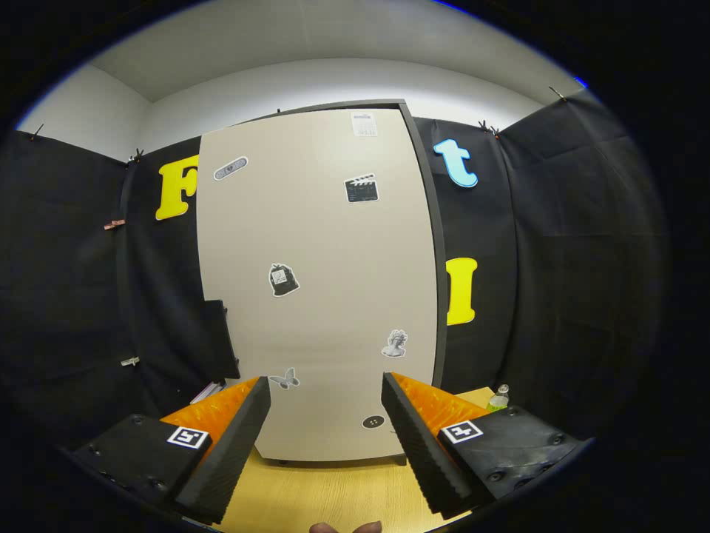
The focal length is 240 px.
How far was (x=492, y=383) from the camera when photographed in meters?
0.961

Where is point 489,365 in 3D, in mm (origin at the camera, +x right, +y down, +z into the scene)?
(676, 530, 955)

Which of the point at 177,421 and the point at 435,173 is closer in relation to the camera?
the point at 177,421

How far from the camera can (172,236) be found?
2.480 feet

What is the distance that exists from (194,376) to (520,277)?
1.519 m

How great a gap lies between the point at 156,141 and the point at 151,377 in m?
1.329

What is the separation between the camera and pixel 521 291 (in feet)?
3.014

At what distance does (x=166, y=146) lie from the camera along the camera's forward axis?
760 millimetres

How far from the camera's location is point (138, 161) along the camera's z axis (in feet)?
2.363

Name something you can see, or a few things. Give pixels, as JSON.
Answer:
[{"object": "wooden floor", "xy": [318, 496]}, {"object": "cabinet", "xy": [318, 289]}]

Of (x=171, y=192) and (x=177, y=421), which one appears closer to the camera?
(x=177, y=421)

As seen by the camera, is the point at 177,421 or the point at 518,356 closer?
the point at 177,421

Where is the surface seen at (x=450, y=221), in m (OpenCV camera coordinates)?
(0.396, -0.210, 0.927)

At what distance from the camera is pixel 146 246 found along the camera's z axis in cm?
71.5

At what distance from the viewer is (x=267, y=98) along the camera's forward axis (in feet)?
2.608

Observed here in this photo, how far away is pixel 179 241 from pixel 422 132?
3.806ft

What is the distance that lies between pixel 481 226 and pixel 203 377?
138.2 cm

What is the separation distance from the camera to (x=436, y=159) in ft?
3.001
